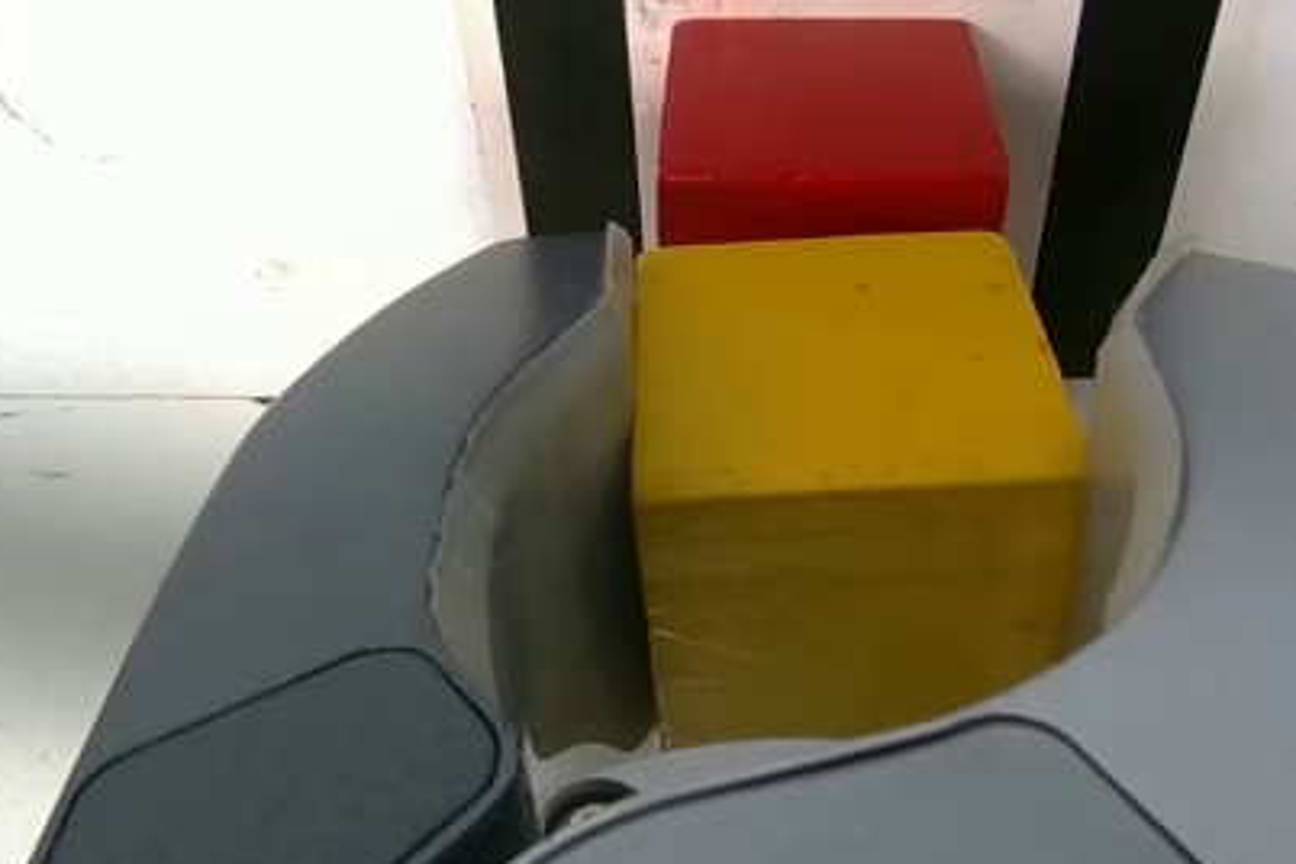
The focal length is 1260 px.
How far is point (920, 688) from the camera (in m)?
0.12
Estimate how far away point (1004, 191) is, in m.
0.14
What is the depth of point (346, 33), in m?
0.18
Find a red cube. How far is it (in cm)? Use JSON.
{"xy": [810, 127], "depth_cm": 15.0}
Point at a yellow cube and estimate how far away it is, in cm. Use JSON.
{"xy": [859, 449], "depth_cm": 11.0}
